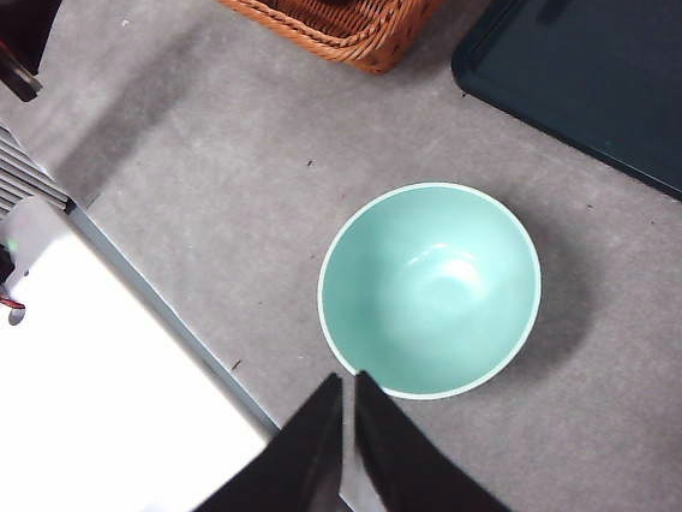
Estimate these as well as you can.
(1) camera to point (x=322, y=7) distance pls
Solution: 0.449 meters
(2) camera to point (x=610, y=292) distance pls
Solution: 0.303 meters
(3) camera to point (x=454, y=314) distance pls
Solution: 0.328 meters
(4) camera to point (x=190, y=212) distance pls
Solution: 0.439 meters
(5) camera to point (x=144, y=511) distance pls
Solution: 0.359 meters
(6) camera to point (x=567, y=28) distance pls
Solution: 0.365 meters
